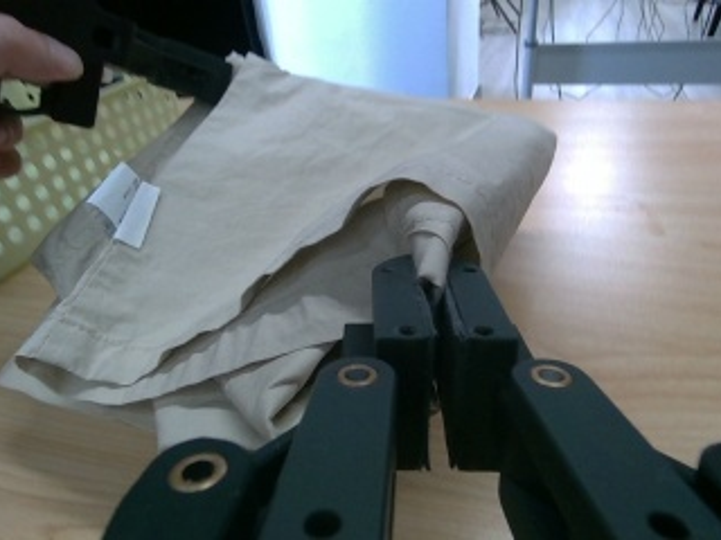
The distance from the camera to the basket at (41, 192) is 338 mm.
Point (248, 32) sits 1580 mm from the camera.
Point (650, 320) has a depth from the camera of 226 mm.
